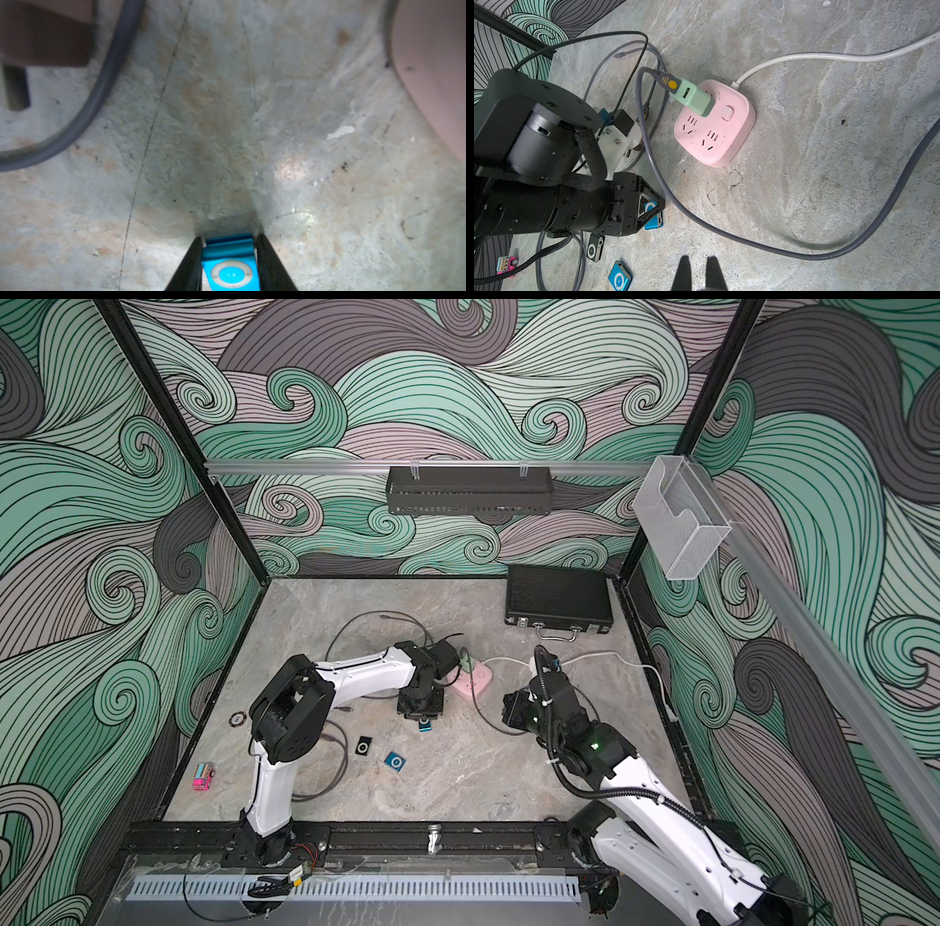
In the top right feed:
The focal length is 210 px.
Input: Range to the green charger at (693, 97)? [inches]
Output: ~10.1 inches.
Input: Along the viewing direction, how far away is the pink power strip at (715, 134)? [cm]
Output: ~27.1 centimeters.
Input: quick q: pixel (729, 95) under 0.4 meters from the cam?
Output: Yes.
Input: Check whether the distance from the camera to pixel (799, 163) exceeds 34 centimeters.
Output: No.
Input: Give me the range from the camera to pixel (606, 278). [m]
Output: ~0.332 meters.
